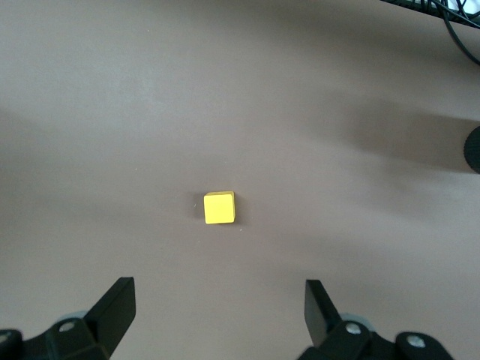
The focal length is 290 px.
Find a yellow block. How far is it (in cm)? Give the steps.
Location: (219, 204)
Edge pixels: (218, 192), (220, 223)
Size in pixels = sqrt((220 - 218)**2 + (223 - 192)**2) = 31 px
Actual size ~ 5.4 cm
Distance from the camera = focal length * actual size / size in pixels = 290 * 5.4 / 31 = 50.5 cm
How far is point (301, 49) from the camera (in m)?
0.520
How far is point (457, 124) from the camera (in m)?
0.524
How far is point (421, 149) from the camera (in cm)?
52.9
